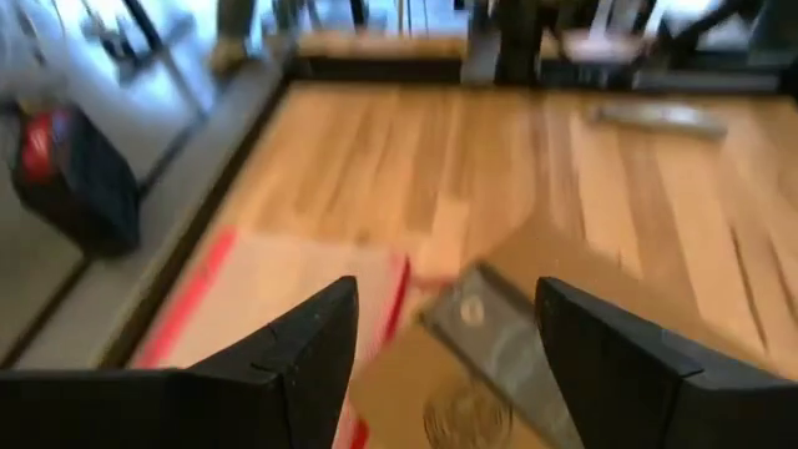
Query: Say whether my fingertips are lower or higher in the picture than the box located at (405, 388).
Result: higher
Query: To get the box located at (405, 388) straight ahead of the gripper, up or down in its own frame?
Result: down
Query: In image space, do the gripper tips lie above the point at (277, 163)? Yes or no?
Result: no
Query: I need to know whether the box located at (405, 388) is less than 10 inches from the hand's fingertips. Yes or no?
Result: yes
